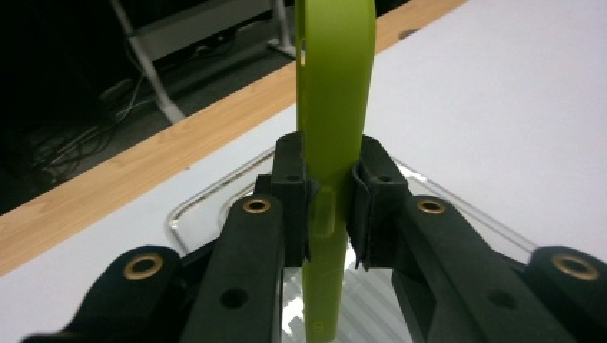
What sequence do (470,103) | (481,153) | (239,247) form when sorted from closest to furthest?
(239,247)
(481,153)
(470,103)

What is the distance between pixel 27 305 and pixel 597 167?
0.394 metres

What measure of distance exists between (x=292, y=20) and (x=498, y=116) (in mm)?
2021

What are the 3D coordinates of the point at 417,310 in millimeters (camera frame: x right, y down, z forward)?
(27, 33, 72)

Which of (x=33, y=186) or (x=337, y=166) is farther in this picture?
(x=33, y=186)

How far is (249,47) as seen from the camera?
1.891m

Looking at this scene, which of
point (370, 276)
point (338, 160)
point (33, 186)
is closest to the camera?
point (338, 160)

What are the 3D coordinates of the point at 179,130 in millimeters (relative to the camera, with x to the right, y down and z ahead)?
(-134, -45, 335)

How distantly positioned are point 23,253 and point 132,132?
136.5cm

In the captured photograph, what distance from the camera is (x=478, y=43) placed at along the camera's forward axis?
35.5 cm

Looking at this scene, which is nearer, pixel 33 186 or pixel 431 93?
pixel 431 93

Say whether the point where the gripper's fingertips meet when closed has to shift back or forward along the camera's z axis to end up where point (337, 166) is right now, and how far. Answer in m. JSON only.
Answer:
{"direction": "back", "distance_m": 0.019}

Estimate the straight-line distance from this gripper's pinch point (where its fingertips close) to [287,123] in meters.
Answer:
0.189

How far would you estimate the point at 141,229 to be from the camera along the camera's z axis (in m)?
0.228

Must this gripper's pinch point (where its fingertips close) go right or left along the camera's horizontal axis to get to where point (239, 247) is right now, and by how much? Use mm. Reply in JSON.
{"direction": "left", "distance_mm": 22}

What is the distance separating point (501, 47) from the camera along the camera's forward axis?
1.126 feet

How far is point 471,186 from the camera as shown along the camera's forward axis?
220 mm

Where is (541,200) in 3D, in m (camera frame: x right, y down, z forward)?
(0.159, 0.019, 0.205)

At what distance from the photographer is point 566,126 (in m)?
0.250

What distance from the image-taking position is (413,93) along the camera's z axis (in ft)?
0.996

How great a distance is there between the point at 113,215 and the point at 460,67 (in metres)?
0.355

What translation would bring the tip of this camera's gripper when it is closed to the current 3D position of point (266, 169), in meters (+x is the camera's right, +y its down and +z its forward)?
(-0.040, -0.004, 0.143)

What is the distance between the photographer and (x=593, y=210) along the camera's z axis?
19.6cm

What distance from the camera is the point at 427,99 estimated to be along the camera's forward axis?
0.964 feet

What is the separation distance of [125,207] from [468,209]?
255mm

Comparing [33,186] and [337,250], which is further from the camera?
[33,186]

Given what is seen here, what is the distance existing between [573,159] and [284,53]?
1676 mm
